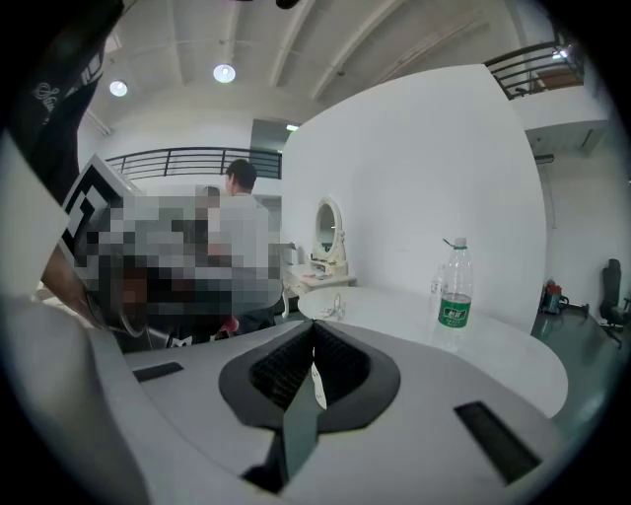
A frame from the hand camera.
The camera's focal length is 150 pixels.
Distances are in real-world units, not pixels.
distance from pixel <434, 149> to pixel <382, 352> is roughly one hundred three centimetres
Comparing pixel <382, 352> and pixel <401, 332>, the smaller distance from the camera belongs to pixel <382, 352>.
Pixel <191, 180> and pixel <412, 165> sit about three hundred forty-six centimetres from each other.
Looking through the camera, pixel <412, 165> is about seventy-six centimetres away.
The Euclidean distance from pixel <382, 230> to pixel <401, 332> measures seventy-three centimetres.
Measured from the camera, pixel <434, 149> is sixty-two centimetres away.
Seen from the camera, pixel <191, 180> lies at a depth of two hundred twenty-four centimetres.
